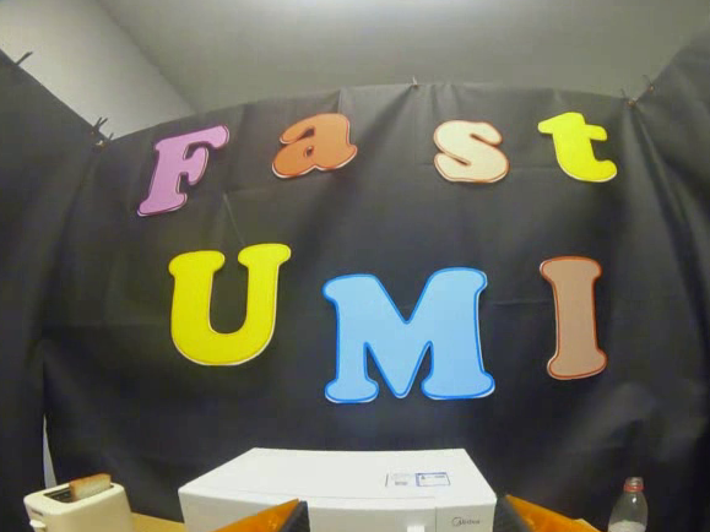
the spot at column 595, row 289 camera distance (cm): 75
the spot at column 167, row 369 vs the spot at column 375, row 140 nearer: spot at column 167, row 369
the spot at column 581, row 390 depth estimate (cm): 68
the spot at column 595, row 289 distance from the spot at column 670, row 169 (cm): 46
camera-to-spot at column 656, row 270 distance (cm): 71
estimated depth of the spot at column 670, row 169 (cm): 77
